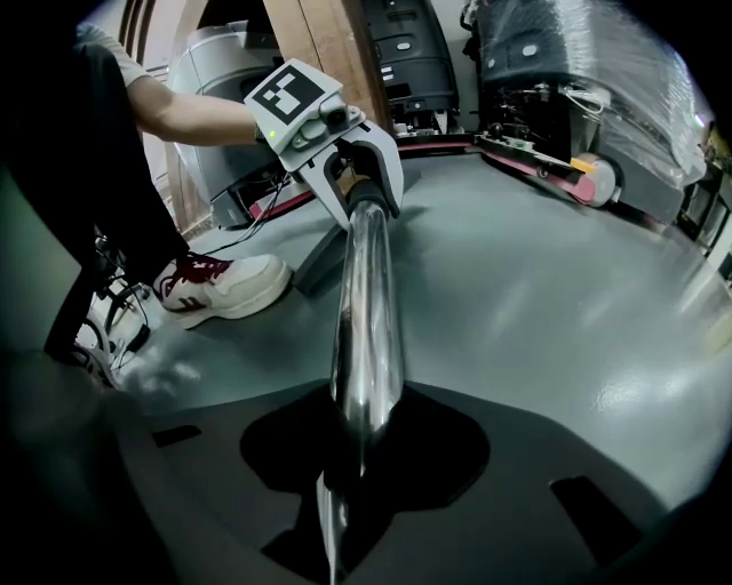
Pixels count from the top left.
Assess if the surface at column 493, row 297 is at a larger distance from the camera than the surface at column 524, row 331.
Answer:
yes
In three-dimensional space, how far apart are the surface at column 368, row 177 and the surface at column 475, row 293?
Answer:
7.4 inches
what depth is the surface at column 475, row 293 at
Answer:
6.7 inches
